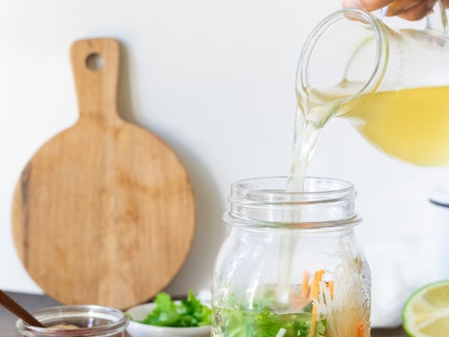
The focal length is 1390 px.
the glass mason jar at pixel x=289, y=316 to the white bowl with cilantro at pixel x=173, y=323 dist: 19.6 cm
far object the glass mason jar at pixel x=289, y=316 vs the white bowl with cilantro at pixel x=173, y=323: the white bowl with cilantro
